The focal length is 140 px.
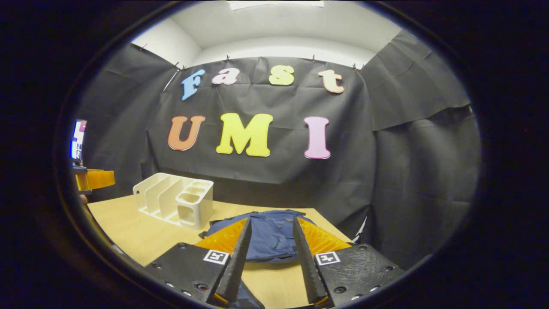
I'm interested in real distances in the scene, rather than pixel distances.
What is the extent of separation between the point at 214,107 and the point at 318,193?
97.9cm

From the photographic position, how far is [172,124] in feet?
2.89

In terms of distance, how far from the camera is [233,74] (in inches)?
35.36

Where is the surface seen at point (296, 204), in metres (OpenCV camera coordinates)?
(0.154, 0.259, 0.843)

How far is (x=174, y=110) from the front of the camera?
89.1 cm

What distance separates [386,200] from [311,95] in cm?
88.8

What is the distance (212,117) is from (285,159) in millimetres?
606

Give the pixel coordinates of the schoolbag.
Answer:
[270,234]

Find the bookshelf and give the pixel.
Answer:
(175, 204)

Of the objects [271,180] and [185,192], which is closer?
[185,192]

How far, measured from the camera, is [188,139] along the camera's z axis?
87.0cm

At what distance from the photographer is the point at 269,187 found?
2.672ft

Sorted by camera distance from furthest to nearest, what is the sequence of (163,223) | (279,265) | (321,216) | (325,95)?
(325,95), (321,216), (163,223), (279,265)

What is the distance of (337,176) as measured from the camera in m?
0.80

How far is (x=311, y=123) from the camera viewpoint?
2.543 ft

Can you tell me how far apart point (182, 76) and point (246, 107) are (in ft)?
3.12

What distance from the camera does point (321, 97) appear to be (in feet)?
2.64

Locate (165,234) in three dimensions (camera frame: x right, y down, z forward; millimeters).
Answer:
(-385, 275, 342)
